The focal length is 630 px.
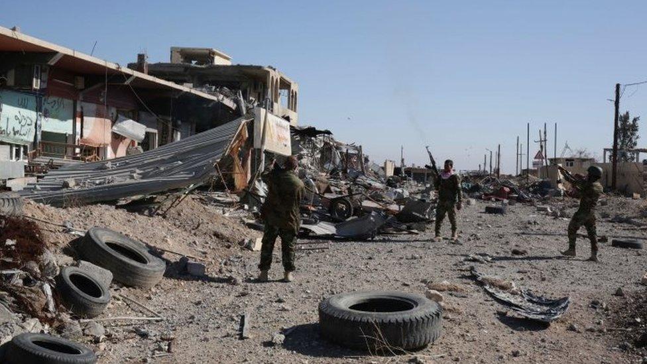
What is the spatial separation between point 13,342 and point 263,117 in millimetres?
10176

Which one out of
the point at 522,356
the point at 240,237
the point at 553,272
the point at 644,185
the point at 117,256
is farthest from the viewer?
the point at 644,185

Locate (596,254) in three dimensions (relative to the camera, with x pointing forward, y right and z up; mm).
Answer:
(11500, 4983, -1332)

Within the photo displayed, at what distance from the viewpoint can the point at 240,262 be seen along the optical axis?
9.90m

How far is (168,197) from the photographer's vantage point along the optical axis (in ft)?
36.9

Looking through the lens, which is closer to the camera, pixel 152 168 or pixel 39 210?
pixel 39 210

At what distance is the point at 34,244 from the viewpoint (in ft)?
22.6

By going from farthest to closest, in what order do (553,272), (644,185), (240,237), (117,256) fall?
(644,185) > (240,237) > (553,272) > (117,256)

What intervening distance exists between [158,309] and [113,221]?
3.36m

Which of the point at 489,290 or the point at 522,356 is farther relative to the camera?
the point at 489,290

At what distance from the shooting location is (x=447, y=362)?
17.0 feet

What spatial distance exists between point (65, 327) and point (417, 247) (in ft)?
25.8

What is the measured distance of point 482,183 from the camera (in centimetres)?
4378

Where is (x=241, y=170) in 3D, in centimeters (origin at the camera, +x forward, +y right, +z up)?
(1335, -174, 24)

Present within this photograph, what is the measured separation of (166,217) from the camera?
11.2 meters

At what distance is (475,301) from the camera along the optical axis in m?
7.32

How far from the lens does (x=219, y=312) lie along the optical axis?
6.77 metres

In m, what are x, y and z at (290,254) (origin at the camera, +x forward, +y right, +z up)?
(8.39, -0.45, -0.96)

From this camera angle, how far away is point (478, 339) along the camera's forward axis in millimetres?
5809

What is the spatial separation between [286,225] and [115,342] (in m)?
3.19

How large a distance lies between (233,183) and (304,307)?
313 inches

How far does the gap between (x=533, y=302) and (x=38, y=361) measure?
206 inches

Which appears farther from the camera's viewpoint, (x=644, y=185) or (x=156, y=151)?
(x=644, y=185)
